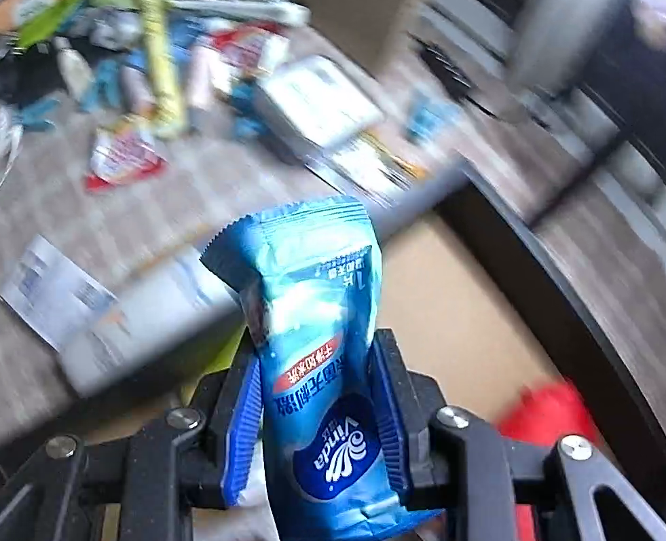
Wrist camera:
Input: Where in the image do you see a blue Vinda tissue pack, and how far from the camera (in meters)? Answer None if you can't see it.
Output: (316, 362), 0.107 m
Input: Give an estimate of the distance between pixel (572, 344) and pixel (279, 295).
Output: About 0.227 m.
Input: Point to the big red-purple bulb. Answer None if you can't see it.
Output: None
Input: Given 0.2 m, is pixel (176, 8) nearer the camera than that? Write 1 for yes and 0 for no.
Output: 0
